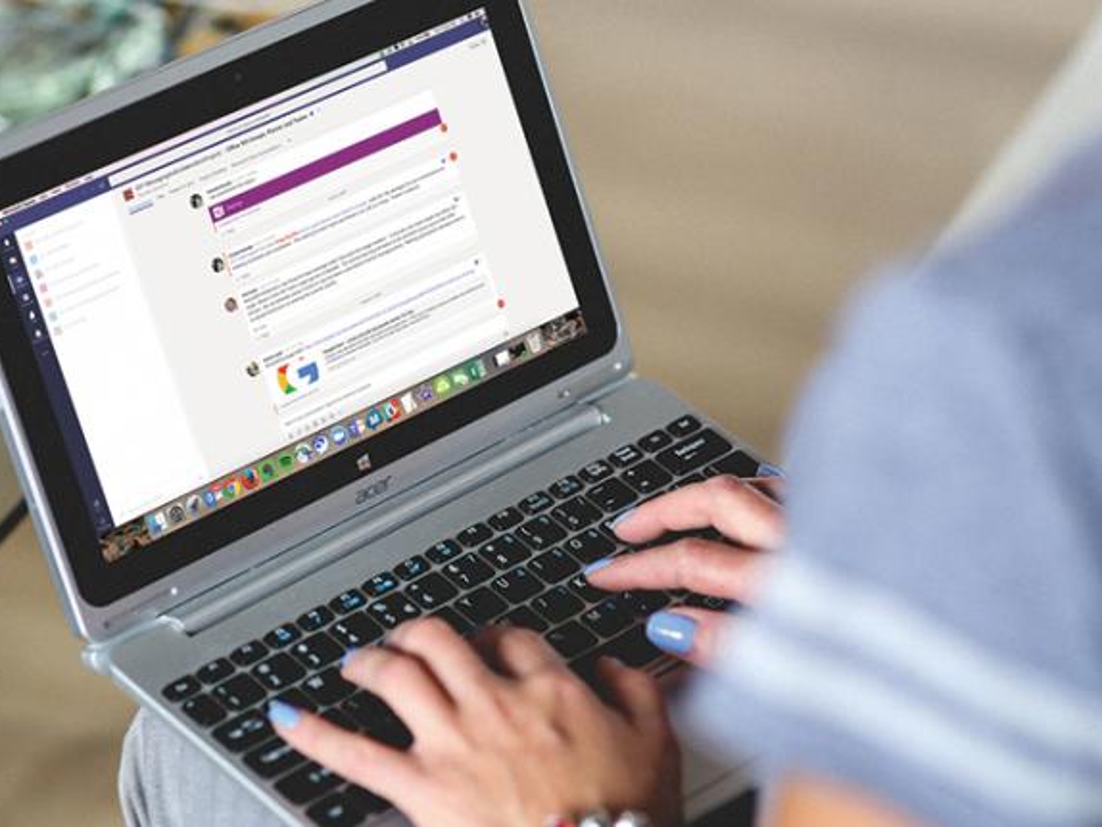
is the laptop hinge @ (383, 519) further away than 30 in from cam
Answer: yes
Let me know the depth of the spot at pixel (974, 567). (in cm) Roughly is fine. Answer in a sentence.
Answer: Looking through the camera, the spot at pixel (974, 567) is about 67 cm away.
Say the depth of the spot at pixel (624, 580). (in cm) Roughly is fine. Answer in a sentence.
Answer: Looking through the camera, the spot at pixel (624, 580) is about 101 cm away.
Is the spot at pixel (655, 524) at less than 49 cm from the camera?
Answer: no
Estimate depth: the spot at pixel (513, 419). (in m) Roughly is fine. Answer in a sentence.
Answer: From the viewpoint of this photo, the spot at pixel (513, 419) is 1.07 m away.
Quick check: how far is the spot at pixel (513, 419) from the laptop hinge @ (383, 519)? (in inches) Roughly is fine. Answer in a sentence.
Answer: As the crow flies, the spot at pixel (513, 419) to the laptop hinge @ (383, 519) is 3 in.
